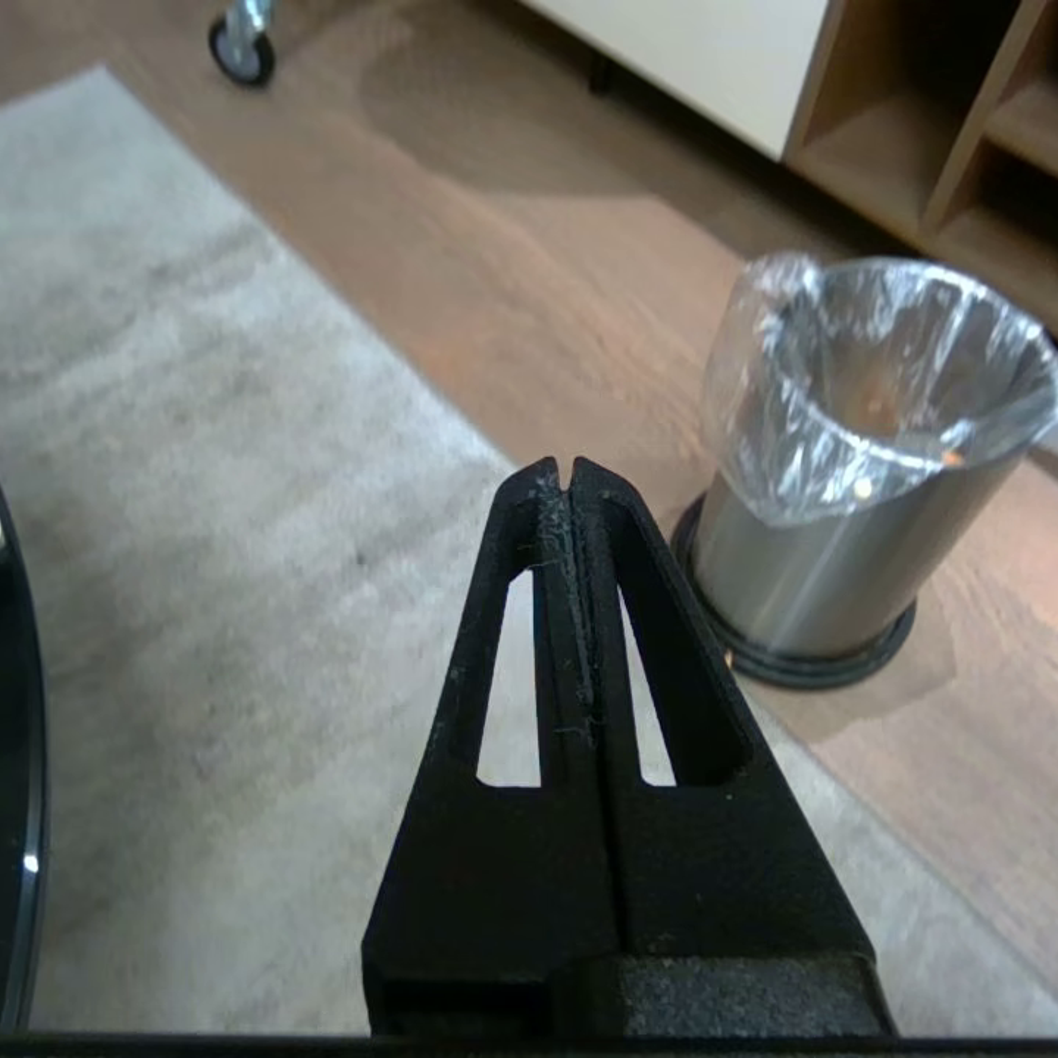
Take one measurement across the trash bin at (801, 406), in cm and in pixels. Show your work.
Actual span ≈ 24.2 cm
Opposite edges: (723, 324), (944, 556)
Span in pixels = √((944 − 723)² + (556 − 324)²) = 320 px
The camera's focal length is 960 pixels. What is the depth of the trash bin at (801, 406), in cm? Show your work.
Depth = focal length × actual span / span in pixels = 960 × 24.2 / 320 = 72.6 cm
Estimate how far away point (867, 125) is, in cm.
108.8
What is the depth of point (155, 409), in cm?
104.6
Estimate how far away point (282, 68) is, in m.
1.429
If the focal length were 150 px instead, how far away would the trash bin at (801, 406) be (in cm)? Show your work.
Depth = focal length × actual span / span in pixels = 150 × 24.2 / 320 = 11.3 cm
